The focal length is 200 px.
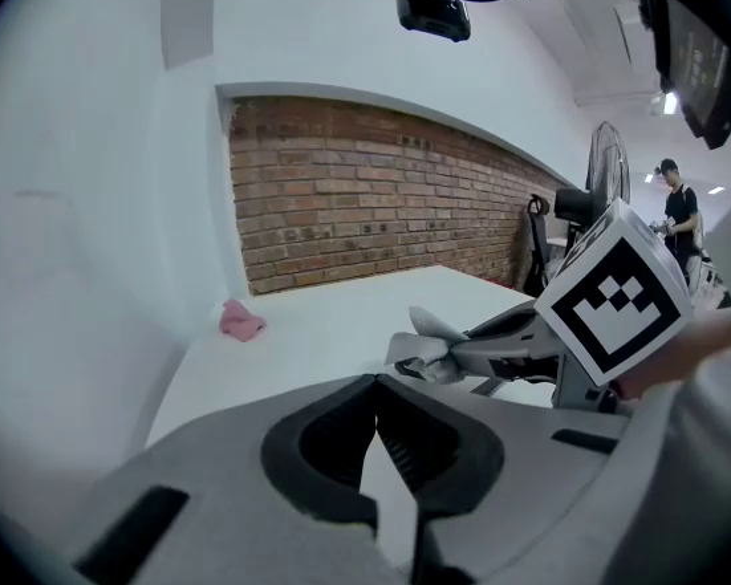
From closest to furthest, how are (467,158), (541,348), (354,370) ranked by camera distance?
1. (541,348)
2. (354,370)
3. (467,158)

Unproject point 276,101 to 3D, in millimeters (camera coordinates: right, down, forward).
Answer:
(-337, -694, 517)

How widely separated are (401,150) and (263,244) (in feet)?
2.367

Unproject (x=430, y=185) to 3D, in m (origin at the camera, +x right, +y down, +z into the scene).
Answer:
(0.325, -0.538, 0.888)

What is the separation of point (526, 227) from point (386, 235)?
1.418 m

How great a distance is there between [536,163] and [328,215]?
5.837 feet

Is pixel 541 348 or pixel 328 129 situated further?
pixel 328 129

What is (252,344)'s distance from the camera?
34.6 centimetres

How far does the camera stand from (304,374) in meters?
0.278

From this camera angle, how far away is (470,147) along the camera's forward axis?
2.983 ft

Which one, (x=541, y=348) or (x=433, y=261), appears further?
(x=433, y=261)

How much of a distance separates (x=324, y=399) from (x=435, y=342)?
153 mm

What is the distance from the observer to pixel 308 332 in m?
0.382

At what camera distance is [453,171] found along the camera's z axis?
3.010 feet

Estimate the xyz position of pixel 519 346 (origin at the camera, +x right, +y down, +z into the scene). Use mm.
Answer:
(116, 43, 127)

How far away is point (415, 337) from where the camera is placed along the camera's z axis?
216mm

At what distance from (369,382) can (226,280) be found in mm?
575

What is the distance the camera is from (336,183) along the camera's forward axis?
71.9 centimetres

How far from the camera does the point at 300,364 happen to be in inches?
11.78

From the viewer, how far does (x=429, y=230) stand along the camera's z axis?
96.9 centimetres

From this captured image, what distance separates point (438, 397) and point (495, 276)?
1606 millimetres

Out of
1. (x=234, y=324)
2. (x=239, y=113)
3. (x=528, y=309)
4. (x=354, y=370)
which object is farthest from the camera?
(x=239, y=113)

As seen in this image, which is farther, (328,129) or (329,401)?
(328,129)
